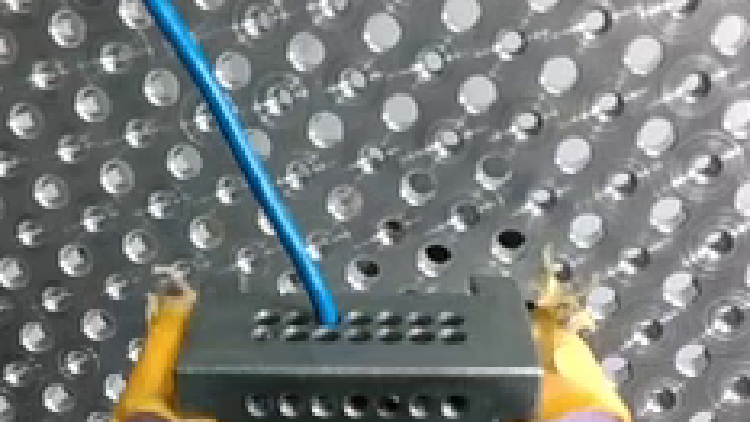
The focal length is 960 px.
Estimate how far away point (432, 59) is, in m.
0.239
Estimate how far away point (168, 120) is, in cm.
25.3
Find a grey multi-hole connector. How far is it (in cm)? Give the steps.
Location: (426, 359)
Edges: (181, 354), (535, 354)
Span in the image = 535 − 181 = 354 px
Real span ≈ 4.3 cm
Depth = focal length × real span / span in the image = 960 × 4.3 / 354 = 11.7 cm
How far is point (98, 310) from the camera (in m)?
0.275
